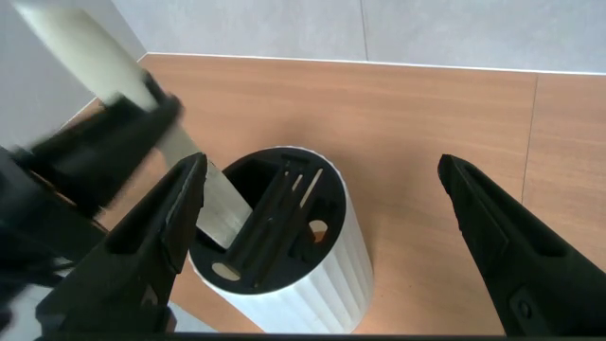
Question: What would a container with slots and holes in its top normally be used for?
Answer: Keeping slim items upright

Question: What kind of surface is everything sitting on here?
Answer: It is a brown surface with a wood-grain look.

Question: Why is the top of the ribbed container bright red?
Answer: The top of the ribbed container isn't red; it is black.

Question: Of the spot at pixel column 513, row 187 and the spot at pixel column 254, row 158, which lies nearer to the camera?
Answer: Going with the spot at pixel column 254, row 158.

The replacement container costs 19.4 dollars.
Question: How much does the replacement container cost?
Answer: The replacement container costs 19.4 dollars.

Question: distance camera the white slotted holder near column 312, row 278
Answer: Roughly 0.230 meters from the viewpoint.

Question: What depth does the camera see the spot at pixel column 310, row 286 at?
Answer: Roughly 0.233 meters from the viewpoint.

